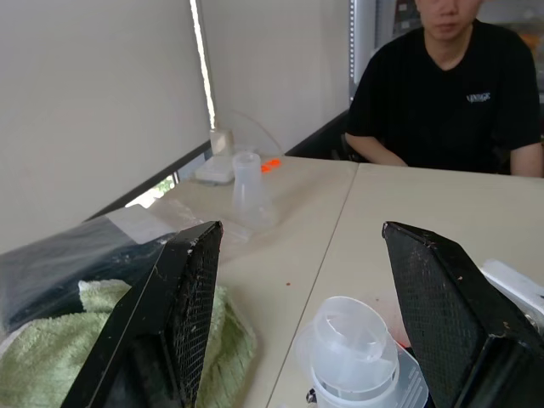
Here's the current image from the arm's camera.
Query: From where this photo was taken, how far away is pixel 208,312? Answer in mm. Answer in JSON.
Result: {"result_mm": 87}
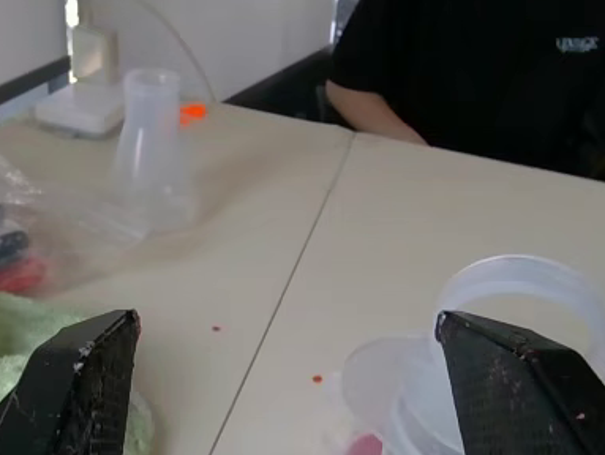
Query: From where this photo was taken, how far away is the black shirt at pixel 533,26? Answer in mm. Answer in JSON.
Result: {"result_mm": 998}
